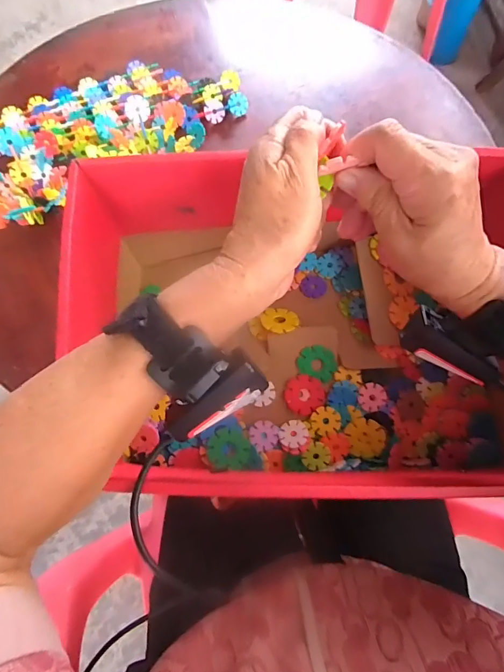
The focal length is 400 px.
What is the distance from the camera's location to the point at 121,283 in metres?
0.505

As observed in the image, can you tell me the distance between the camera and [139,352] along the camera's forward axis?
0.687 feet

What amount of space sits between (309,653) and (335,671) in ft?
0.056

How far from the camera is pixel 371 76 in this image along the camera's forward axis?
658mm

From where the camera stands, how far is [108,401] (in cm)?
20.3

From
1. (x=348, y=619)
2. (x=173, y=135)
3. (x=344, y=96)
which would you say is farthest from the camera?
(x=344, y=96)

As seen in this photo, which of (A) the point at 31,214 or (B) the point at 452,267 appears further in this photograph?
(A) the point at 31,214

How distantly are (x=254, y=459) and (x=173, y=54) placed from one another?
66.4 cm

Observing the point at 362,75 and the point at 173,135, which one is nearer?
the point at 173,135

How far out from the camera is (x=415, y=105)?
631 mm

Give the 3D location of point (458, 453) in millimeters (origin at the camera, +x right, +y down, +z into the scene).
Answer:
(220, 125, 421)

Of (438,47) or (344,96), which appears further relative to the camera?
(438,47)

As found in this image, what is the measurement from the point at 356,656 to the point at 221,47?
81.1 cm

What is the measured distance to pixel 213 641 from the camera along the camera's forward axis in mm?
242

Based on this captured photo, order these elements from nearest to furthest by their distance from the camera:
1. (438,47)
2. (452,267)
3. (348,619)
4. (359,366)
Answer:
(452,267)
(348,619)
(359,366)
(438,47)

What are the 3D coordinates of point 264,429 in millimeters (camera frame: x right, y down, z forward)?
(13, 101, 425)

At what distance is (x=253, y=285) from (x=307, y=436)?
0.247m

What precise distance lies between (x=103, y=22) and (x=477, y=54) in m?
1.279

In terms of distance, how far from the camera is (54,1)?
1.433 m

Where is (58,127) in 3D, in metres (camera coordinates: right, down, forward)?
(-0.281, -0.302, 0.574)

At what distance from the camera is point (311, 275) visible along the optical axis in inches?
19.32

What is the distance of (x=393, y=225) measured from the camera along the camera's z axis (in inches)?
8.87
